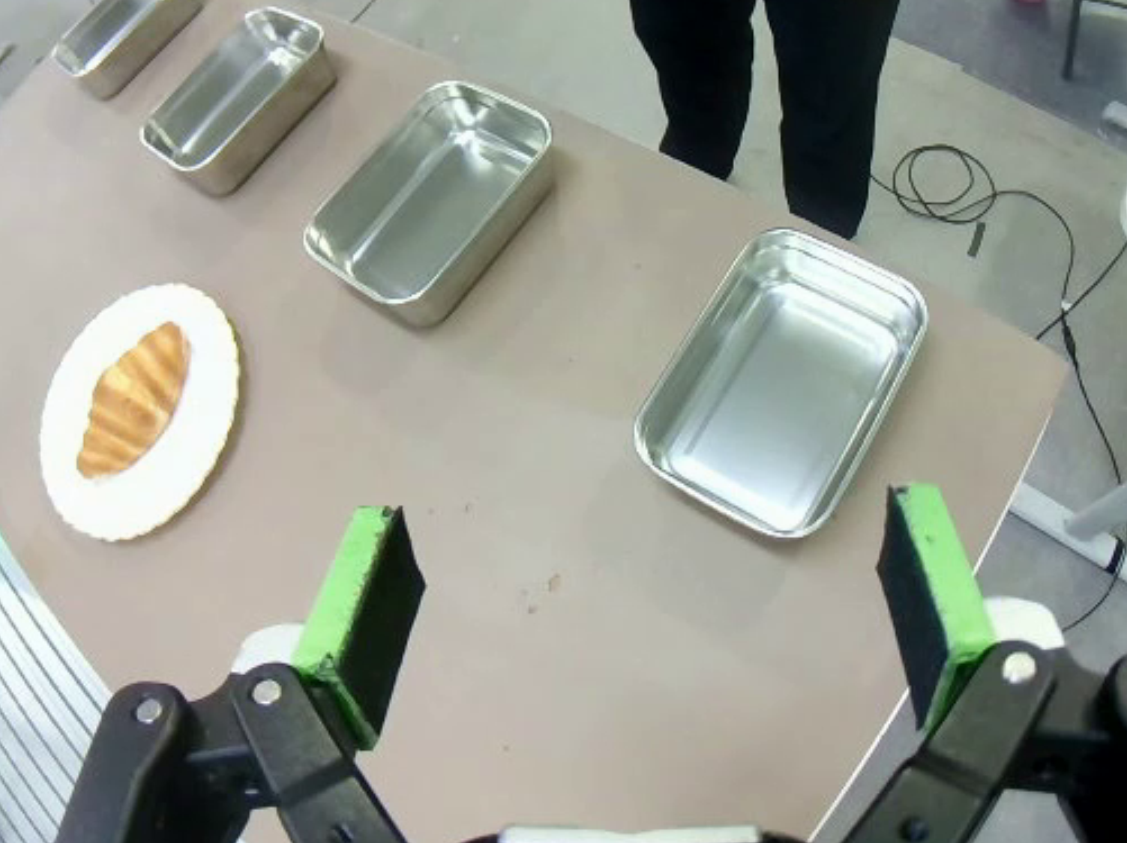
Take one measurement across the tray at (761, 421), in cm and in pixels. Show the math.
True size ≈ 13.1 cm
Opposite edges: (693, 330), (874, 430)
Apparent size = √((874 − 693)² + (430 − 330)²) = 207 px
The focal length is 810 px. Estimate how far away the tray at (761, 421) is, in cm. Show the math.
Depth = focal length × true size / apparent size = 810 × 13.1 / 207 = 51.3 cm
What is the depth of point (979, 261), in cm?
151.1
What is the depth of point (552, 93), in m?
1.889
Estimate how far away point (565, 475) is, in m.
0.525
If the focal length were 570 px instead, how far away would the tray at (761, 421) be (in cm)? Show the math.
Depth = focal length × true size / apparent size = 570 × 13.1 / 207 = 36.1 cm
